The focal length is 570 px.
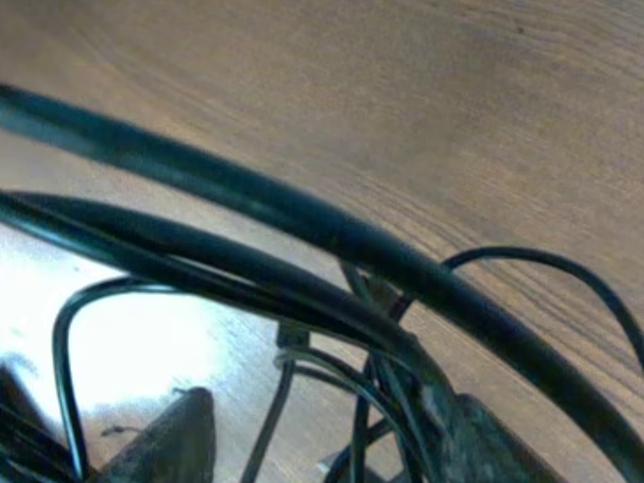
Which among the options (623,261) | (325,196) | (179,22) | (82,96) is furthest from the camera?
(82,96)

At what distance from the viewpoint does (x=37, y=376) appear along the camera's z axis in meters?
0.557

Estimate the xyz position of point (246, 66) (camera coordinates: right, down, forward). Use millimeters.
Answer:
(-68, -158, 510)

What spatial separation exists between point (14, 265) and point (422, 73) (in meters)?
0.471

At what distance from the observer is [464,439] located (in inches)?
3.18

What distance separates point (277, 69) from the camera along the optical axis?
0.490 m

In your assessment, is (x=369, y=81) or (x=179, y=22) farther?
(x=179, y=22)

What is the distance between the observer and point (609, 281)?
32.6 centimetres

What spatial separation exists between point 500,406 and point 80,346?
15.02 inches

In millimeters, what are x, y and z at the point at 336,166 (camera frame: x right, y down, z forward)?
(11, -58, 438)

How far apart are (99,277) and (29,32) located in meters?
0.378

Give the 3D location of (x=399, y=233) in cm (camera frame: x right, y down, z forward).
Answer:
(5.4, -0.6, 39.9)

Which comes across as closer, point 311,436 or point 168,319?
point 311,436

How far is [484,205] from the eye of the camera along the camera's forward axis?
0.373 meters

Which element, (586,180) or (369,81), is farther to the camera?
(369,81)

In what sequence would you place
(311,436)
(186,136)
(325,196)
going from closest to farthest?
1. (311,436)
2. (325,196)
3. (186,136)

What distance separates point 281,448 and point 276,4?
1.228 ft

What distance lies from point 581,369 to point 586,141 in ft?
0.452

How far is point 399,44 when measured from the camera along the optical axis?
0.433 meters

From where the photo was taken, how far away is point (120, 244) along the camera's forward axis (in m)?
0.073

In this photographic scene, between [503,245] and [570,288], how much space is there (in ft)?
0.156

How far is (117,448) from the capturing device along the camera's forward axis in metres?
0.487

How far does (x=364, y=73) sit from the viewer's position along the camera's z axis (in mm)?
444
